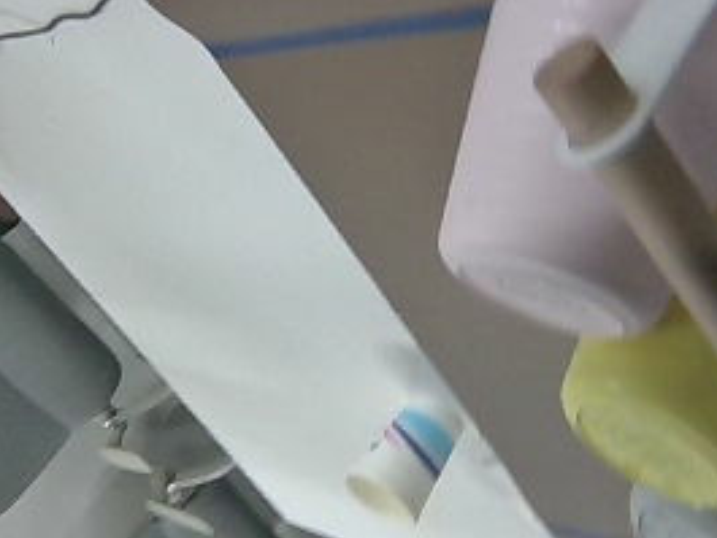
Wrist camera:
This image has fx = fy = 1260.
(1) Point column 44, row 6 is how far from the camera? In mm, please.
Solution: 923 millimeters.
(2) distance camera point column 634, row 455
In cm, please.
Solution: 35.0 centimeters.
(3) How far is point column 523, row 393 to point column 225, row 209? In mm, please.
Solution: 382 millimeters.
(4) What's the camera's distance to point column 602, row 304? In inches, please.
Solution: 11.9 inches.
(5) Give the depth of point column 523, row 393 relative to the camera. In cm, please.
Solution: 72.4 centimeters.
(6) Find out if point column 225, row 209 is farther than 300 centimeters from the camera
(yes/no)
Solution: No.
